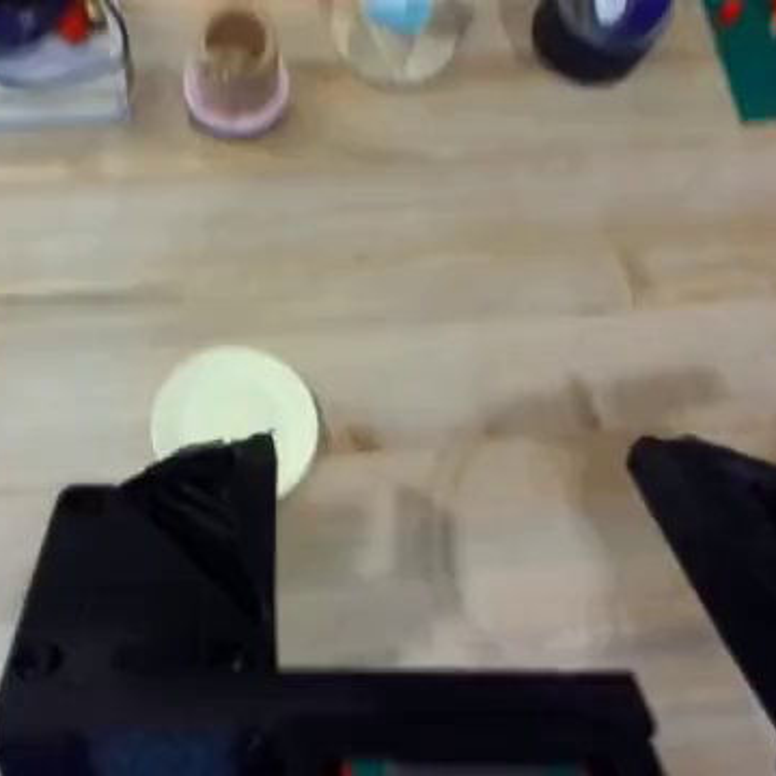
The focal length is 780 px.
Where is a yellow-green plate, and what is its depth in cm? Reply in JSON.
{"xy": [236, 406], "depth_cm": 55.1}
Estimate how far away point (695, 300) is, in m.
0.597
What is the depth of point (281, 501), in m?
0.541
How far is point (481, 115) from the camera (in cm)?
62.0
